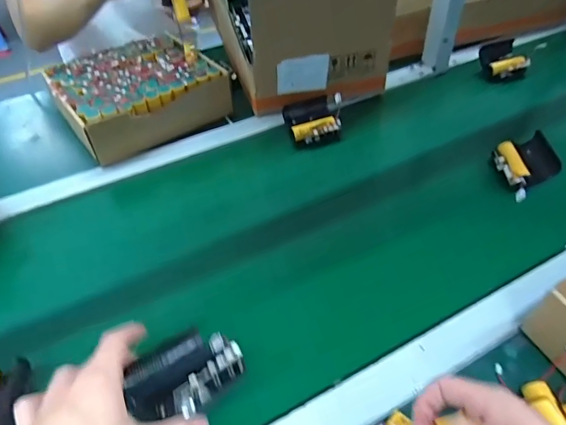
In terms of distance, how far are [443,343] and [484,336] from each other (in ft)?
0.138

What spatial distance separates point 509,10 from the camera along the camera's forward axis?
107.2 centimetres

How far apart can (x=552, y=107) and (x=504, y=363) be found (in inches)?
27.27

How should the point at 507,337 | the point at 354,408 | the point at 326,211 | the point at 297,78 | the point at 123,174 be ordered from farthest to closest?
the point at 326,211 > the point at 297,78 > the point at 123,174 > the point at 507,337 > the point at 354,408

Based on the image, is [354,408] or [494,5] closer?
[354,408]

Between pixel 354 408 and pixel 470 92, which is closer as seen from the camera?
pixel 354 408

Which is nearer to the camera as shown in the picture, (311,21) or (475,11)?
(311,21)

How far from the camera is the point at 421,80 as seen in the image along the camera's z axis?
81.4 centimetres

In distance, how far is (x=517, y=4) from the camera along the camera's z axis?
1044mm

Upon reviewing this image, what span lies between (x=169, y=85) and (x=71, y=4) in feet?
0.768

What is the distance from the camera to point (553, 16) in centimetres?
100.8

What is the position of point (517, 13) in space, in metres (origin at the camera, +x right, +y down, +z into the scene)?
(0.589, -0.499, 1.057)

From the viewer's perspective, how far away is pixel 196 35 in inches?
47.72

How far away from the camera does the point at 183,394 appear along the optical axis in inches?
11.54

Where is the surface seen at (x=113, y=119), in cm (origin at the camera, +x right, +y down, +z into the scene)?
(-24.2, -13.4, 60.3)

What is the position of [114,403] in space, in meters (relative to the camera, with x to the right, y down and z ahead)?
(-0.100, 0.114, 0.250)

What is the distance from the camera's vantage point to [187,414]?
0.944 feet

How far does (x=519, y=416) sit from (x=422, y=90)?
2.270 ft

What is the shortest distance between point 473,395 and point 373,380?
137 millimetres

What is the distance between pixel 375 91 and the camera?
0.750 m

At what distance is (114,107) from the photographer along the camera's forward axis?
614mm

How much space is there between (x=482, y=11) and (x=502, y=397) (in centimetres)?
116.7

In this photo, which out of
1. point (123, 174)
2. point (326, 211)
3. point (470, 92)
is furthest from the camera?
point (326, 211)
